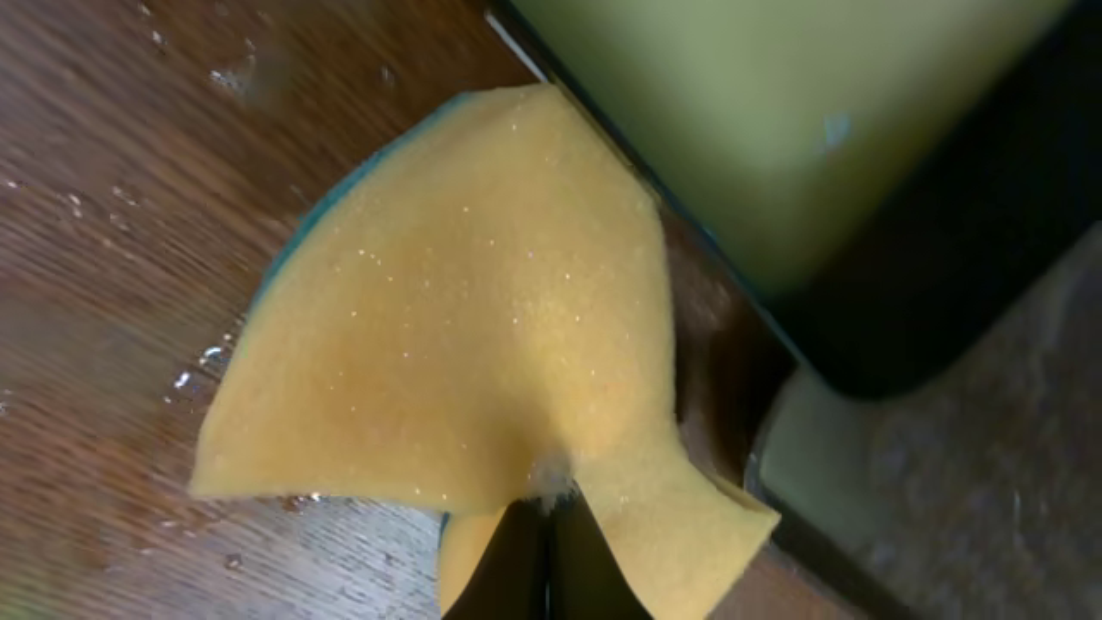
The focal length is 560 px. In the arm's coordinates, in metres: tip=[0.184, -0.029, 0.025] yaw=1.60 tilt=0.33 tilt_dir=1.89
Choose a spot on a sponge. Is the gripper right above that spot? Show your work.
Sponge: at (453, 360)
Going straight down, the gripper lands at: (507, 425)
Offset right in the picture ~ -0.011 m
Offset up in the picture ~ 0.014 m
Picture right, in the arm's axes = (cos(yaw), sin(yaw)) = (cos(1.60), sin(1.60)) = (-0.029, 1.000)
Picture up, in the arm's axes = (-sin(yaw), cos(yaw)) = (-1.000, -0.029)
Move = offset right * picture right + offset up * picture up = -0.011 * (-0.029, 1.000) + 0.014 * (-1.000, -0.029) = (-0.014, -0.011) m
Target = tip + move = (0.184, -0.029) + (-0.014, -0.011) = (0.170, -0.040) m
Length of the move = sqrt((-0.014)**2 + (-0.011)**2) = 0.018 m
Lined up (within 0.02 m)? 0.018 < 0.02, so yes
